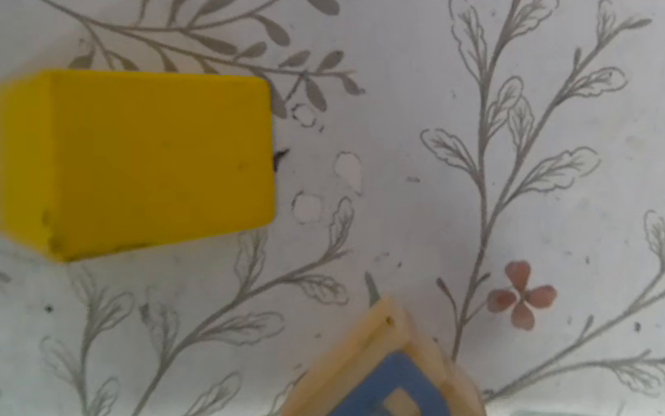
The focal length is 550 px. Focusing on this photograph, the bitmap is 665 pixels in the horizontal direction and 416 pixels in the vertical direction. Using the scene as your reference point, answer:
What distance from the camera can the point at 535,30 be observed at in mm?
111

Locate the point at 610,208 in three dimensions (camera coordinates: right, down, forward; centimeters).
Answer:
(6.1, 0.0, 11.5)

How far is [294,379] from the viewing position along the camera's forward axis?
0.129 metres

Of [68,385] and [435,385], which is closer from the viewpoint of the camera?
[435,385]

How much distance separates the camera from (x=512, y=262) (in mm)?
119

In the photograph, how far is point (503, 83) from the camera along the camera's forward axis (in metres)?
0.114

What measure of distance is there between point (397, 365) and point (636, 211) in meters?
0.061

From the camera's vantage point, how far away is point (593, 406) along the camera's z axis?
0.122 m

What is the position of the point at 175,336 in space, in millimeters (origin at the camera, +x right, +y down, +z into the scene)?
(-32, 25, 130)

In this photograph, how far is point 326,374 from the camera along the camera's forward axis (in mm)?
117

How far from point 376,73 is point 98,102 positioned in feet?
0.170

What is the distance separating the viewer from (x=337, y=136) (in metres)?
0.120

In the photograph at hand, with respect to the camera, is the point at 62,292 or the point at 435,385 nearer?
the point at 435,385

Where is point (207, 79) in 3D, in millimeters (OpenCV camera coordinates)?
(-23, -24, 111)

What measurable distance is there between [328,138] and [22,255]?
0.225 ft

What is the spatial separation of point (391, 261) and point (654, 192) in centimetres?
6.0

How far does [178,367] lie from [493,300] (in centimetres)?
7.0

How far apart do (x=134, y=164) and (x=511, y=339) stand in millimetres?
83

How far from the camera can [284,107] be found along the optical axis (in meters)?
0.120

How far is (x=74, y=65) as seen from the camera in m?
0.124
